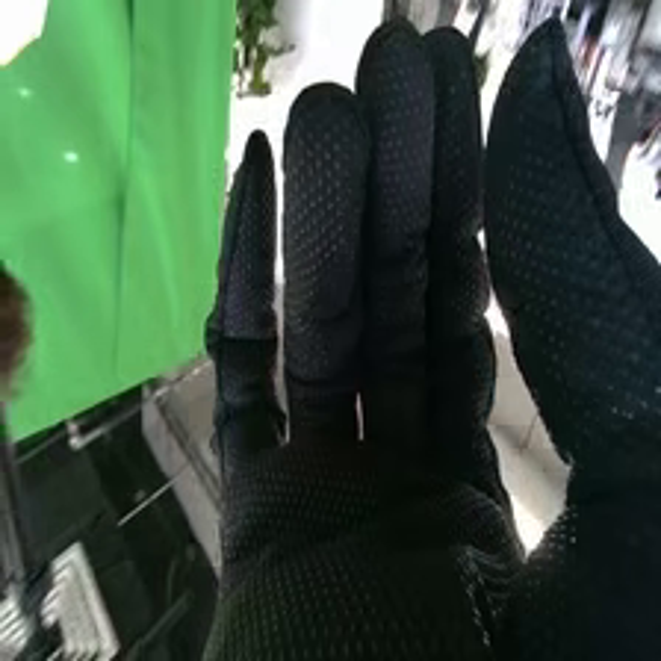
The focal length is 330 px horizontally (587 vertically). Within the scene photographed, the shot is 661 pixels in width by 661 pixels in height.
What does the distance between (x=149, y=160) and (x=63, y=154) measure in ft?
0.83

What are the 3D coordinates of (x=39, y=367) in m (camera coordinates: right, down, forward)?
(-1.055, 0.079, 1.185)

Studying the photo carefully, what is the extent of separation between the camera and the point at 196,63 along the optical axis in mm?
1241

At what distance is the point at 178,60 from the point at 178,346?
2.331ft

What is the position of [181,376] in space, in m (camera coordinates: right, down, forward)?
(-1.487, 0.263, 3.243)

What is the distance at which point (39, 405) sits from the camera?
1.22 meters

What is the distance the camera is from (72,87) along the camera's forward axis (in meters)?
1.03

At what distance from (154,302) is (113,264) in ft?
0.61

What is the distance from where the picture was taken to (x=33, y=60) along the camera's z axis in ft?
3.15

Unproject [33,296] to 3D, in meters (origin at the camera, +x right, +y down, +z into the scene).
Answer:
(-1.013, -0.060, 1.116)

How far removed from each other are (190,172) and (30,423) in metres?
0.78

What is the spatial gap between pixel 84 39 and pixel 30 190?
0.32 meters

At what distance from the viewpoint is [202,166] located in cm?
137.4

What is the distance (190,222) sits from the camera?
141.4 cm

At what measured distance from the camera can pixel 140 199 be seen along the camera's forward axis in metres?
1.25

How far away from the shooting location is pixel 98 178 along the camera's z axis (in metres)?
1.15

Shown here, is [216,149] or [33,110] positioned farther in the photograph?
[216,149]

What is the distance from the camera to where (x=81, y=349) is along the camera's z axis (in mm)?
1264

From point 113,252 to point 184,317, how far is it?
1.126 feet
